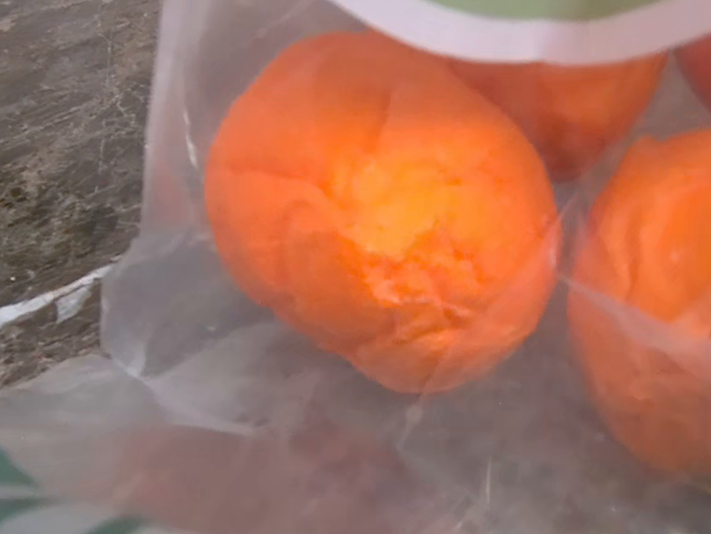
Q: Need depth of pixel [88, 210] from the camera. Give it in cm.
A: 22.5 centimetres
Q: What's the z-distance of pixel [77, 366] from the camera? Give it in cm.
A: 17.1 centimetres
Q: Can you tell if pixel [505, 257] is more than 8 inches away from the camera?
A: no
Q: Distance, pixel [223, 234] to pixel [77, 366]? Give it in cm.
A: 8.0 centimetres
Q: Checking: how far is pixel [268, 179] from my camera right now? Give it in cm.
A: 10.6 centimetres
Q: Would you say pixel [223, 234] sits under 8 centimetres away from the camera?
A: no
